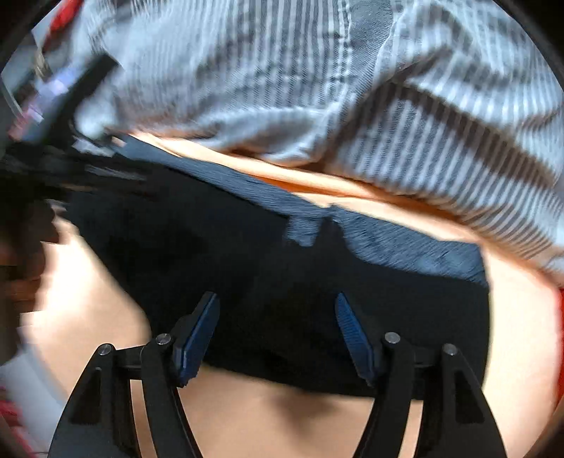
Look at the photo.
depth of point (158, 89)
Roughly is fine.
about 9 inches
Does the gap between the lens and point (193, 338) exceed 1 inch? Answer yes or no.
yes
Compute the depth of point (221, 81) in camera coordinates. Roughly is fine.
about 8 inches
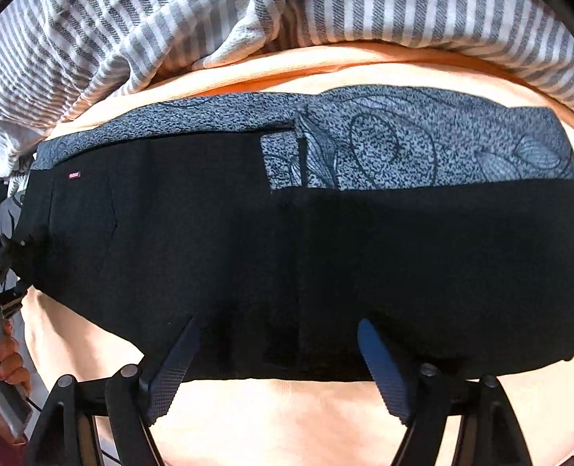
depth of point (178, 55)
Roughly is fine.
about 6 inches
Does the gap between the lens and point (258, 243) exceed 12 inches? Answer yes or no.
no
Compute the depth of point (310, 441) in camera coordinates. Roughly is fine.
about 5 inches
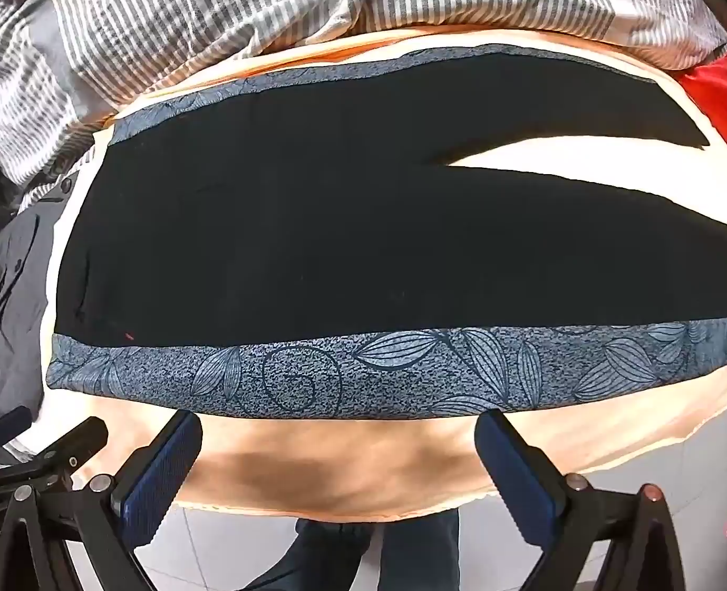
depth of point (334, 164)
Roughly is fine.
about 9 inches
Does the gap between the lens and point (548, 299) exceed 16 inches? Answer yes or no.
no
Compute the depth of point (505, 160) in camera coordinates. Roughly is fine.
about 9 inches
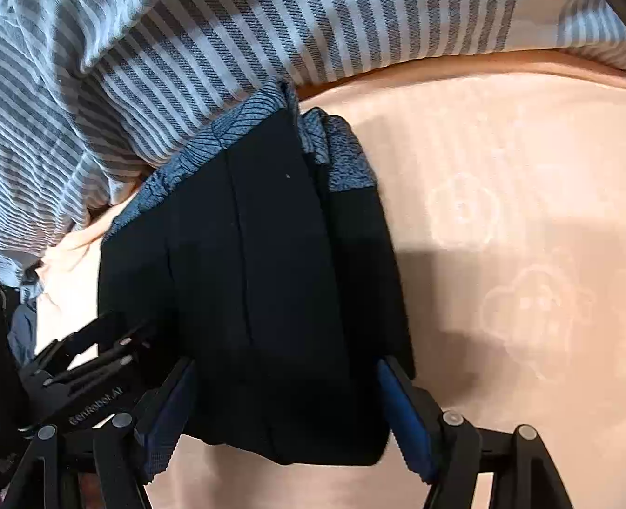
depth of point (528, 311)
Roughly is fine.
about 5 inches
Does the gap between the lens and point (392, 65) exceed 10 inches? Answer yes or no.
no
Compute the depth of point (256, 247) in camera coordinates. Roughly is fine.
about 5 inches
